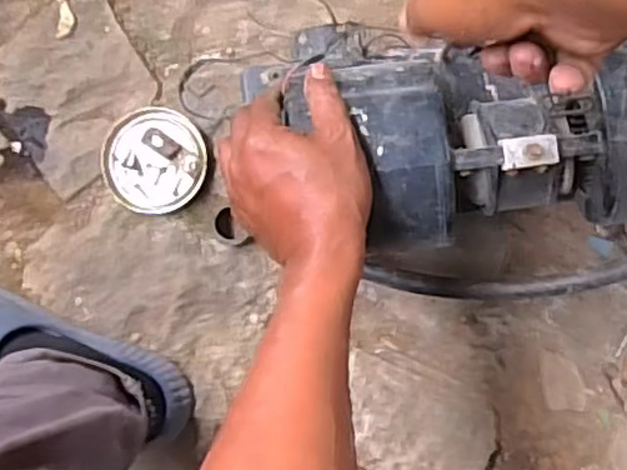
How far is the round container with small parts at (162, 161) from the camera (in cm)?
77.1
